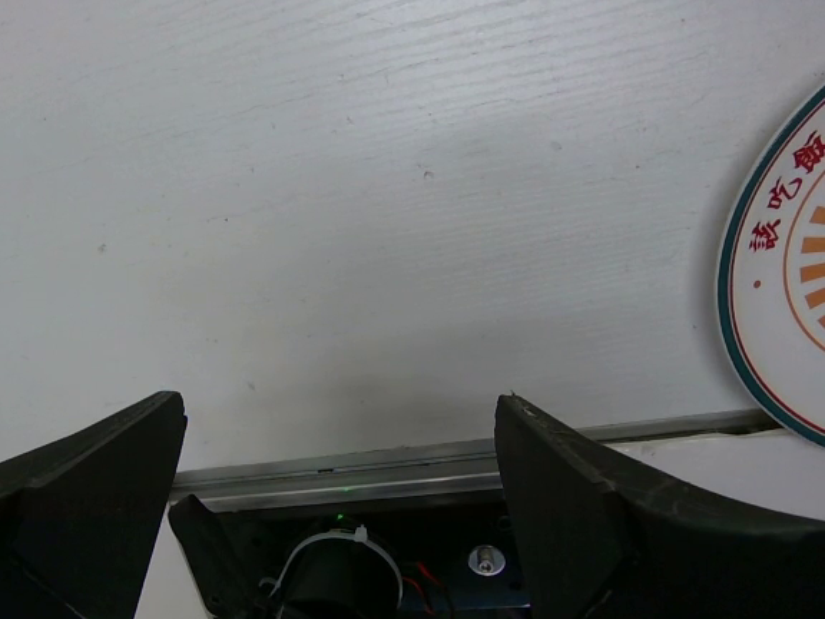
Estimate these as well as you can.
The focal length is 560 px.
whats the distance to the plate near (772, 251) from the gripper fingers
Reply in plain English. It's 19.5 centimeters.
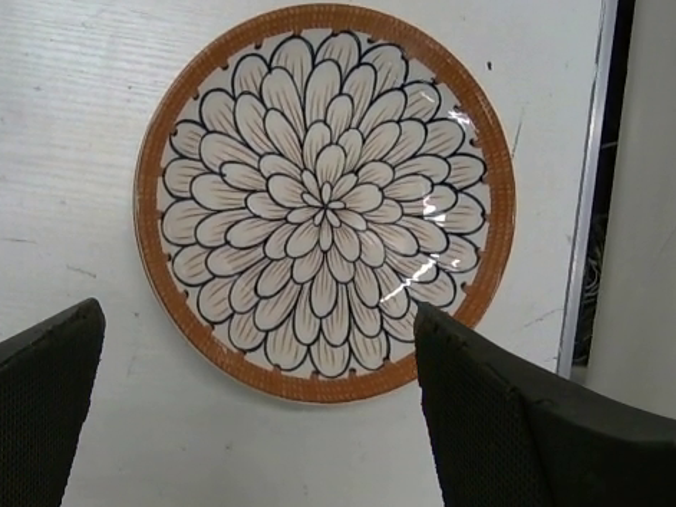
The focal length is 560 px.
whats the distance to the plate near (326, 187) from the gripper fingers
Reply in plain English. It's 17.6 centimeters.
